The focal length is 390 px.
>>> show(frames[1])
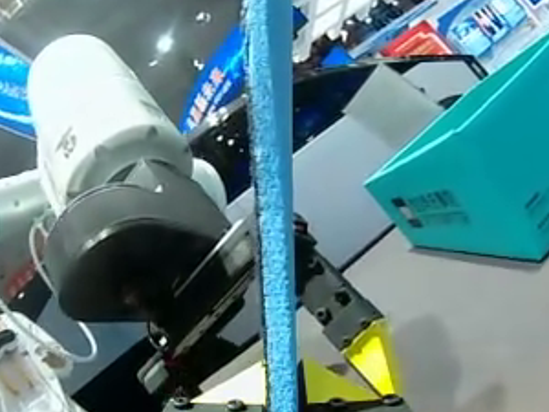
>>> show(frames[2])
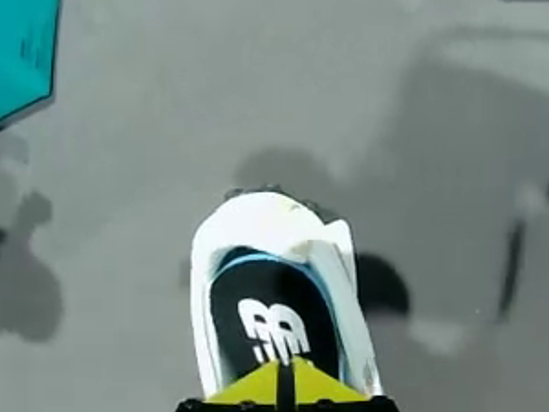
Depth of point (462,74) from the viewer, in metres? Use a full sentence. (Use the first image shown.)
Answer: Relative to the camera, point (462,74) sits at a depth of 2.63 meters.
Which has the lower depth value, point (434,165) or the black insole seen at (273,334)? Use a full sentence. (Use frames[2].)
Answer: Point (434,165) and the black insole seen at (273,334) differ in depth, and the closer of them is the black insole seen at (273,334).
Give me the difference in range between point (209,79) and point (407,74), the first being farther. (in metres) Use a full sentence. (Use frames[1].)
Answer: The distance from the camera to point (209,79) exceeds that to point (407,74) by 3.67 meters.
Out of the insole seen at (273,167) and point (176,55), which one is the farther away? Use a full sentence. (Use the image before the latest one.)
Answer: Looking at the insole seen at (273,167) and point (176,55), the one further back is point (176,55).
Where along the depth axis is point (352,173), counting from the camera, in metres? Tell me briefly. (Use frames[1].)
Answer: Along the camera's viewing axis, point (352,173) is 2.55 meters out.
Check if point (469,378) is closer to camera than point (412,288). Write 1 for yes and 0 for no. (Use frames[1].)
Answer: 1
